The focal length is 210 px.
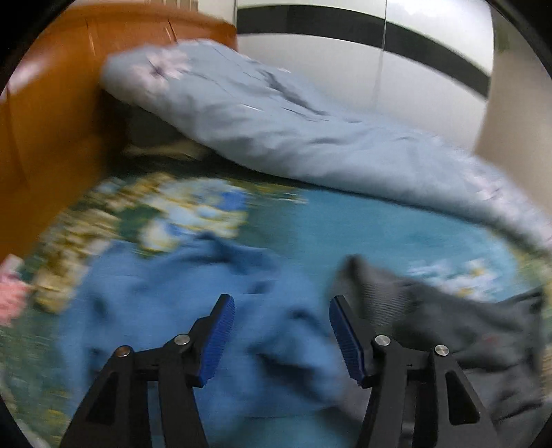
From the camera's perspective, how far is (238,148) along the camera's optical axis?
360 mm

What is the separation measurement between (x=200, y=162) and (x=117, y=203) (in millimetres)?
212

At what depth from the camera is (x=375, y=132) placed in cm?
49.3

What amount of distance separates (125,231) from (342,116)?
67.5 centimetres

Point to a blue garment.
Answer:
(179, 296)

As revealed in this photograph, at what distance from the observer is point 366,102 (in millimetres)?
1185

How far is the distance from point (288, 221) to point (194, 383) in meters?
0.275

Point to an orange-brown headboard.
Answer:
(52, 121)

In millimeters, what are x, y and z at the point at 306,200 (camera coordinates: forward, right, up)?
(357, 49, 71)

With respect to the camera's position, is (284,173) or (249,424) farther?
(284,173)

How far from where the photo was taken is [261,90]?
1.491 feet

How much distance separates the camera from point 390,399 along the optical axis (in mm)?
44

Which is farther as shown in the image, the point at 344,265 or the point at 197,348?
the point at 344,265

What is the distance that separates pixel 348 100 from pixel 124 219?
1535mm

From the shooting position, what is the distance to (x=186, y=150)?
0.425 meters

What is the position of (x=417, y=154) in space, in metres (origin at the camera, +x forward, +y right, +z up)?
(0.439, 0.368, 0.234)

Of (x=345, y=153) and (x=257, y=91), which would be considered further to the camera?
(x=257, y=91)

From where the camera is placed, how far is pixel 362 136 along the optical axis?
0.460m

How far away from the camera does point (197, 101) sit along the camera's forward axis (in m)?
0.312
